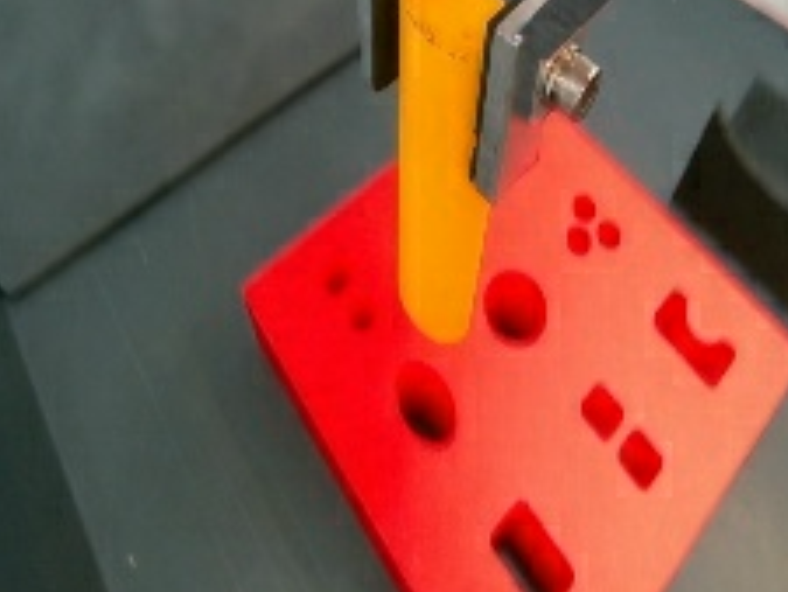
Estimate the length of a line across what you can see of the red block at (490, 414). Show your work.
Actual span ~ 23.1 cm
Opposite edges: (373, 532), (680, 225)
Span in the image = sqrt((680 - 373)**2 + (532 - 225)**2) = 434 px
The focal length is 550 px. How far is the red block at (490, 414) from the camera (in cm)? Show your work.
Depth = focal length * actual span / span in the image = 550 * 23.1 / 434 = 29.3 cm
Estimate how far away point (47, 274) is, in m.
0.374
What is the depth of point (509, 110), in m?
0.119
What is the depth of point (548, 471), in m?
0.273
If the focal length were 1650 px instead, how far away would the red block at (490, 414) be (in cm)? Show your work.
Depth = focal length * actual span / span in the image = 1650 * 23.1 / 434 = 87.8 cm
